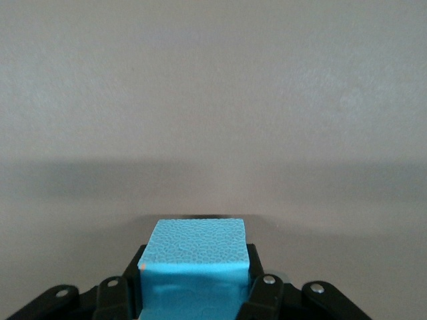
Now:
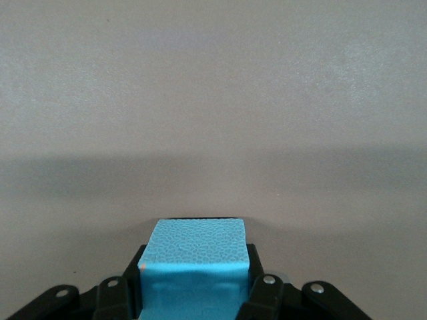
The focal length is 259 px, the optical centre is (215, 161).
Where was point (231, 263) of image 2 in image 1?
moved
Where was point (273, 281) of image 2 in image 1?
on the gripper
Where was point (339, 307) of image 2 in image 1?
on the gripper
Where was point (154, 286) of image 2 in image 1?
moved
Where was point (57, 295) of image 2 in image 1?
on the gripper
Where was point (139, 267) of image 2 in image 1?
on the gripper
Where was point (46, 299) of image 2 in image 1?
on the gripper
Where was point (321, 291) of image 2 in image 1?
on the gripper
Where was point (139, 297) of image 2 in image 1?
on the gripper
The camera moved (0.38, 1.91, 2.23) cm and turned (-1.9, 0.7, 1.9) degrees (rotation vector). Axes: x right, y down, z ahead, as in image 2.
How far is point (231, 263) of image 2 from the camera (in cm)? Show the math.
Match in image 1: it moved, so can't triangulate
Depth ~ 12.3 cm
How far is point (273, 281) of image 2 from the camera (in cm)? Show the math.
Match in image 1: it moves with the camera, so can't triangulate
Depth ~ 11.2 cm
